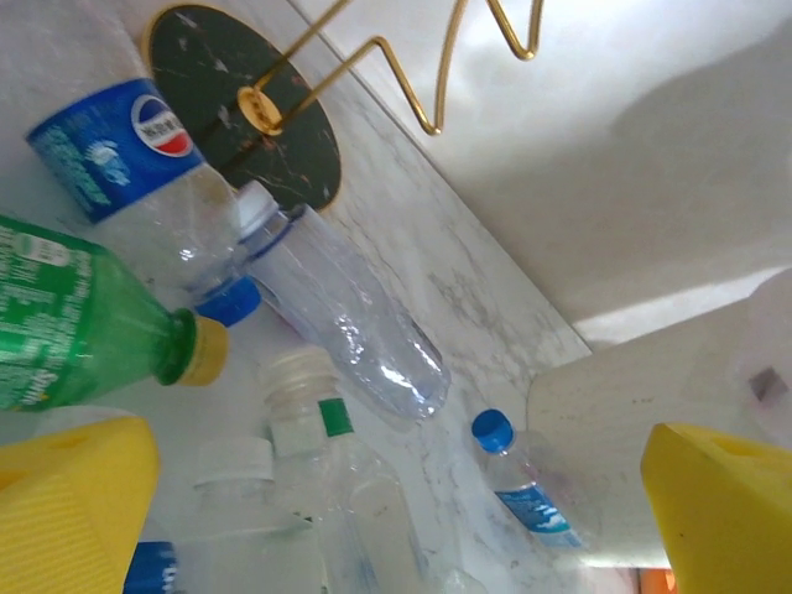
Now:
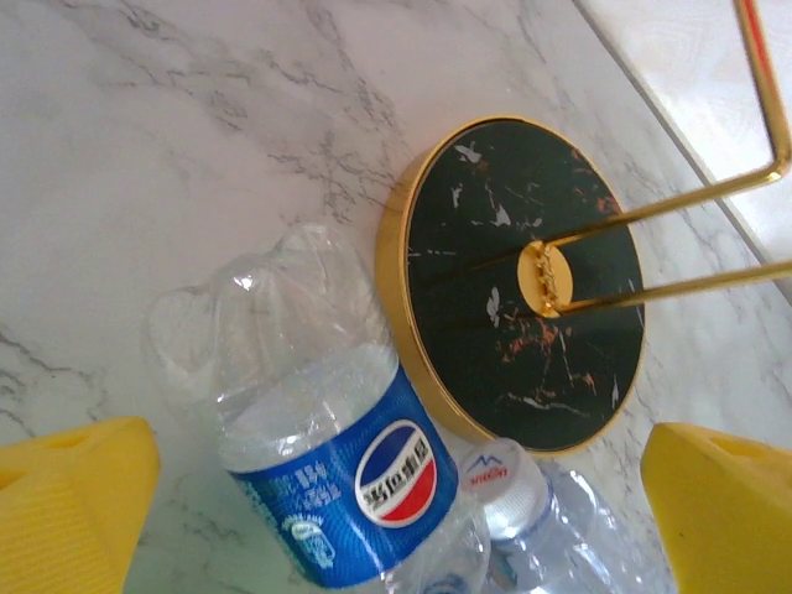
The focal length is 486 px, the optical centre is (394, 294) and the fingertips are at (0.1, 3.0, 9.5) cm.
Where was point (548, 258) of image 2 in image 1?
[260, 98]
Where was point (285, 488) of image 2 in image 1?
[85, 119]
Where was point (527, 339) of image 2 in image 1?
[254, 143]
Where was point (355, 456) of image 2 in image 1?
[129, 101]
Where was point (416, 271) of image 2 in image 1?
[161, 79]
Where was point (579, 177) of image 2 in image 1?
[275, 59]
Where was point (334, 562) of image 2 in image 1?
[130, 178]
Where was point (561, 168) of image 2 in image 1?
[261, 50]
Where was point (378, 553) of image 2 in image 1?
[160, 170]
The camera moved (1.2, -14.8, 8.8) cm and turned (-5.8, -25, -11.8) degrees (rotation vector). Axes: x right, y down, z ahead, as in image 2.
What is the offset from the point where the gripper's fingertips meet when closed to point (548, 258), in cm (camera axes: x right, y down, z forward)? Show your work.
Match in image 1: (260, 98)
Lens distortion: small
Corrected for the turn = (260, 98) rotated by (5.8, 25, 11.8) degrees = (524, 37)
Disparity in y = 37 − 258 = -221 px
Pixels from centre = 37 − 294 = -257 px
Depth = (focal length × move down − pixels from centre × move ahead) / disparity = (486 × (-14.8) − (-257) × 8.8) / (-221) = (-7192.8 − (-2261.6)) / (-221) = -4931.2 / (-221) = 22.3 cm
Right of the camera = (x − centre x) × depth / focal length = (548 − 394) × 22.3 / 486 = 7.1 cm
Down from the camera = (y − centre y) × depth / focal length = (258 − 294) × 22.3 / 486 = -1.7 cm
From the fingertips = (right, down, depth) − fingertips = (7.1, -1.7, 22.3) − (0.1, 3.0, 9.5) = (7.0, -4.7, 12.8) cm
Would closing now pinch that exact spot? no
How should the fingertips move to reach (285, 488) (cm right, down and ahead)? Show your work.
Match in image 1: (85, 119)
Lens distortion: small
Corrected for the turn = (85, 119) rotated by (5.8, 25, 11.8) degrees = (363, 56)
Disparity in y = 56 − 488 = -432 px
Pixels from centre = 56 − 294 = -238 px
Depth = (focal length × move down − pixels from centre × move ahead) / disparity = (486 × (-14.8) − (-238) × 8.8) / (-432) = (-7192.8 − (-2094.4)) / (-432) = -5098.4 / (-432) = 11.8 cm
Right of the camera = (x − centre x) × depth / focal length = (285 − 394) × 11.8 / 486 = -2.6 cm
Down from the camera = (y − centre y) × depth / focal length = (488 − 294) × 11.8 / 486 = 4.7 cm
From the fingertips = (right, down, depth) − fingertips = (-2.6, 4.7, 11.8) − (0.1, 3.0, 9.5) = (-2.7, 1.7, 2.3) cm
Would closing now pinch that exact spot? no
